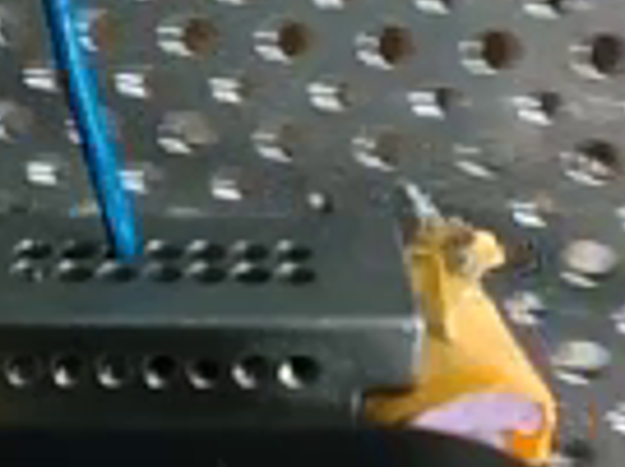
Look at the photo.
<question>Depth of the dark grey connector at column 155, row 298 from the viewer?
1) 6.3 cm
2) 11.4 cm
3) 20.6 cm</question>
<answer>2</answer>
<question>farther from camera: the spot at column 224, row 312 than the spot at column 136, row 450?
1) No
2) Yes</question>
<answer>2</answer>
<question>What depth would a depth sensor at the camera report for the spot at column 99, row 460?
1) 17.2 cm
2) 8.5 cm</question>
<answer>2</answer>
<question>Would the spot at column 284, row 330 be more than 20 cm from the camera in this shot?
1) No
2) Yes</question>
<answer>1</answer>
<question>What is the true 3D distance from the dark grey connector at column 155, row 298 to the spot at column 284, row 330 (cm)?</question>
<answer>1.1 cm</answer>
